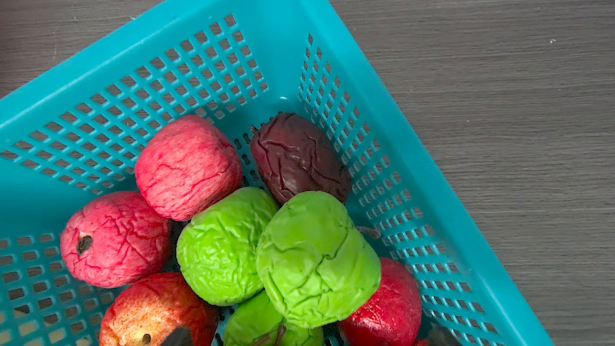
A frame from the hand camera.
(1) If this photo were printed on thin paper and viewed from the printed side, on which side would the red apple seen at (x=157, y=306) be: right or left?
[a] left [b] right
Solution: [a] left
(2) In image coordinates where y increases downward, which object has the smaller y value: the green fruit seen at (x=215, y=250) or the red apple?
[a] the green fruit [b] the red apple
Solution: [a] the green fruit
(3) To grab the red apple, should the gripper head right or left in the camera's view?
[a] left [b] right
Solution: [a] left
(4) Would a small rightward step of the gripper, as seen by the wrist camera, shrink its side-to-side gap to the green fruit seen at (x=215, y=250)?
[a] yes [b] no
Solution: [b] no
